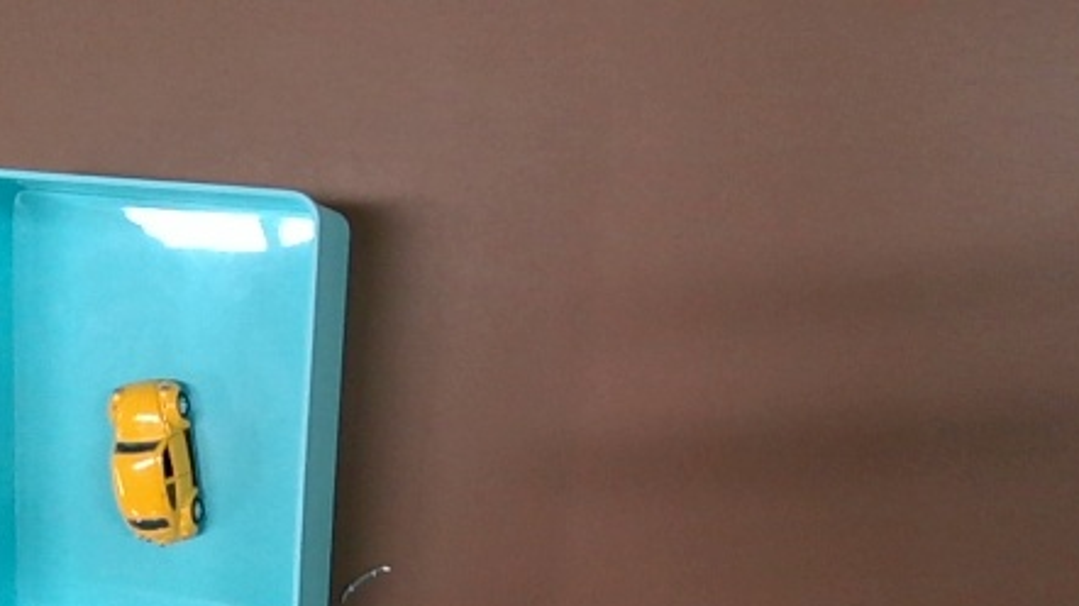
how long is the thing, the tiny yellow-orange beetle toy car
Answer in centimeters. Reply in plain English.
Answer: The physical length of the tiny yellow-orange beetle toy car comes to roughly 10.4cm.
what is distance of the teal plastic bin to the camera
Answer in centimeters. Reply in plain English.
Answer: The estimated depth of the teal plastic bin from the camera is 52.1cm.
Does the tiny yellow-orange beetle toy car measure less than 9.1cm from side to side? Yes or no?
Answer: yes
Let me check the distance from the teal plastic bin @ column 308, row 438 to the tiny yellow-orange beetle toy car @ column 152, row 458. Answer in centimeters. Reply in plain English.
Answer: The distance of the teal plastic bin from the tiny yellow-orange beetle toy car is about 12.7cm.
